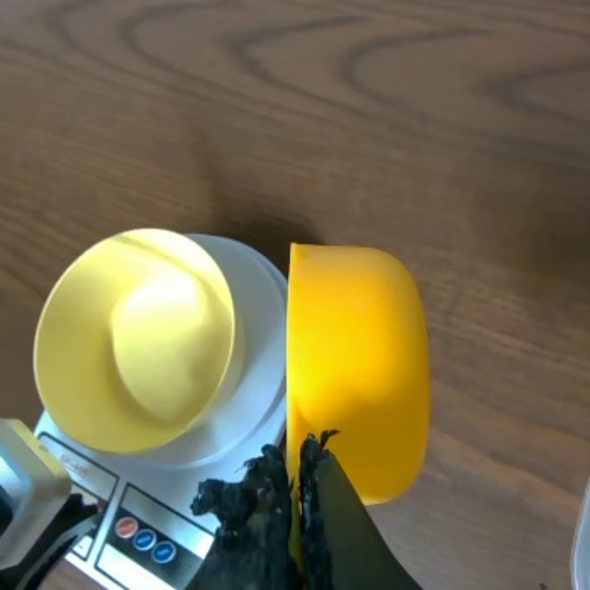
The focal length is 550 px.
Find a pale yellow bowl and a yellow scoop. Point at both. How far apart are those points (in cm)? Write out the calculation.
Pale yellow bowl: at (138, 339), depth ≈ 33.2 cm
Yellow scoop: at (356, 328), depth ≈ 11.5 cm
Offset across the image ≈ 10.2 cm
Depth offset = 33.2 - 11.5 = 21.7 cm
Total distance = √(offset across the image² + depth offset²) = √(10.2² + 21.7²) = 24.0 cm
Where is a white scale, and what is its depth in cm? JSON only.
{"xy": [141, 556], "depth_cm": 32.1}
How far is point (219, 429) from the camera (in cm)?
30.5
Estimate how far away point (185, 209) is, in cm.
40.0
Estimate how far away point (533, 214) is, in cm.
32.8
